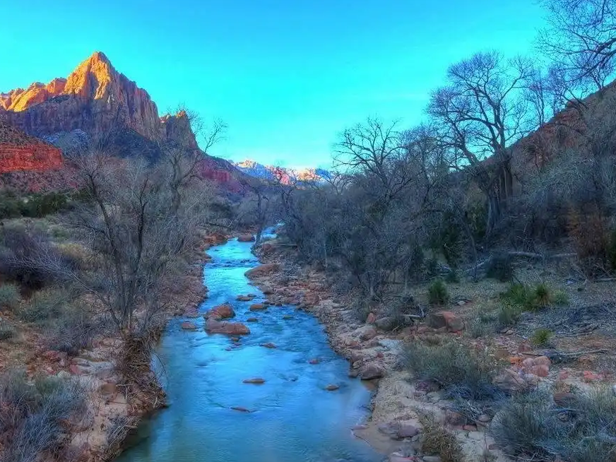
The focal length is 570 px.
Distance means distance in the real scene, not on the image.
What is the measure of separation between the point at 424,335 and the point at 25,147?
5183 centimetres

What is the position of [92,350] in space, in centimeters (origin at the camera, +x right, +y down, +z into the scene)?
(-492, 267, 1259)

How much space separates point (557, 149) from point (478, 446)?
30.2 metres

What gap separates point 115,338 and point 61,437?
18.3 feet

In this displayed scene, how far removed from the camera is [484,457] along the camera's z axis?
8704 millimetres

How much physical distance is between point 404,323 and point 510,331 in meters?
2.96

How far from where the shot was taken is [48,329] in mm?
12669

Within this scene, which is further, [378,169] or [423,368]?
[378,169]

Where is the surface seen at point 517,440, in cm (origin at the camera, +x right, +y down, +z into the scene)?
(287, 291, 863)

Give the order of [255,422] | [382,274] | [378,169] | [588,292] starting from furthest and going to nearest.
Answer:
[378,169], [382,274], [588,292], [255,422]

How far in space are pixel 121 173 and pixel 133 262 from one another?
2870mm

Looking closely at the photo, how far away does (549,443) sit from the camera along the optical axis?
7960 mm

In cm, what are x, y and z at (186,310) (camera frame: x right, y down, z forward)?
(-441, 278, 2006)

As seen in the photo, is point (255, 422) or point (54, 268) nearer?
point (255, 422)

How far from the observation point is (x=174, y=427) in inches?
406

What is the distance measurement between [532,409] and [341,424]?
3.39m

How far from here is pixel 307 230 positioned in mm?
32558

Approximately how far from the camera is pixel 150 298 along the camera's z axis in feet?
38.7

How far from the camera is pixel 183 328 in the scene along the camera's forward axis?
17.5 metres

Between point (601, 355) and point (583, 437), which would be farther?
point (601, 355)

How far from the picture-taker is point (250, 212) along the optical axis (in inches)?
2543

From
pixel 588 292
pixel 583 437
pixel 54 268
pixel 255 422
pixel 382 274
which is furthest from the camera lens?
pixel 382 274

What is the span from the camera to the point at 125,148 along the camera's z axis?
50977 millimetres
